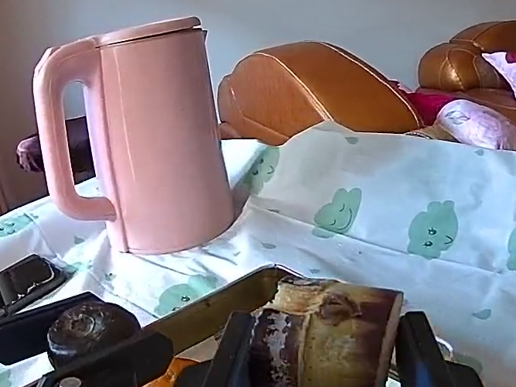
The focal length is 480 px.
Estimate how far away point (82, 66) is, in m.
0.367
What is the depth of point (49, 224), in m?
0.463
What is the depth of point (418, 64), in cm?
277.2
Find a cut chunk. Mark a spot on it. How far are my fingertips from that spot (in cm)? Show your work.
Where the fingertips would meet: at (327, 333), depth ≈ 12.9 cm
Cut chunk: at (326, 354), depth ≈ 9.9 cm
Forward = object depth − fingertip depth = 9.9 − 12.9 = -3.0 cm
Right of the fingertips ≈ -0.1 cm
Down from the fingertips ≈ -0.4 cm
Straight-line distance = √(forward² + right² + down²) = √((-3.0)² + (-0.1)² + (-0.4)²) = 3.0 cm
